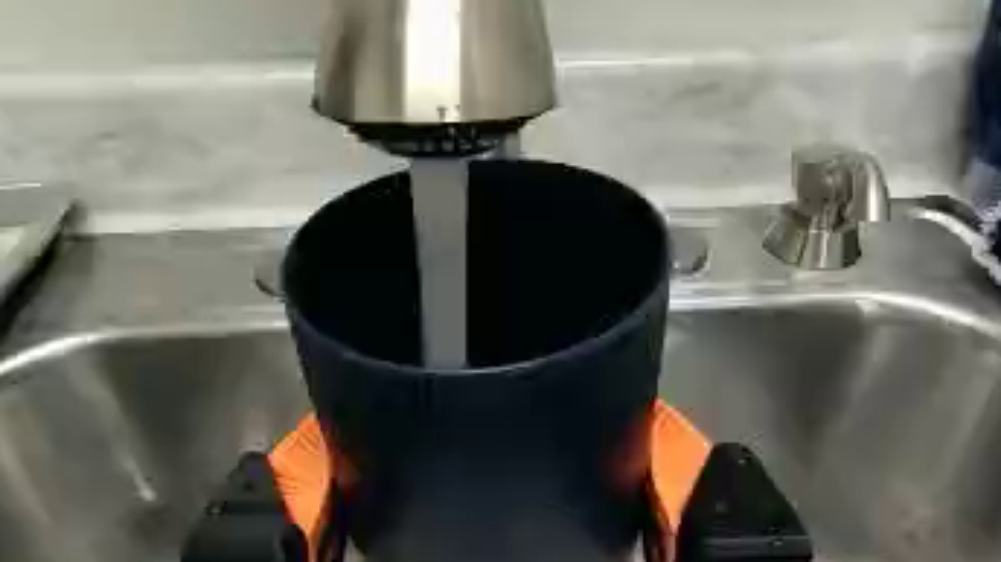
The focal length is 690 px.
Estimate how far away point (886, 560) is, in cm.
40.2
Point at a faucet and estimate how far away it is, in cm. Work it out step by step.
Pixel: (839, 181)
Edges: (813, 266), (852, 150)
Size in pixels = sqrt((852 - 813)^2 + (266 - 150)^2) = 122 px
Actual size: about 6.6 cm
Depth = focal length * actual size / size in pixels = 690 * 6.6 / 122 = 37.3 cm
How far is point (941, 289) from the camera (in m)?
0.371
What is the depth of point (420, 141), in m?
0.134
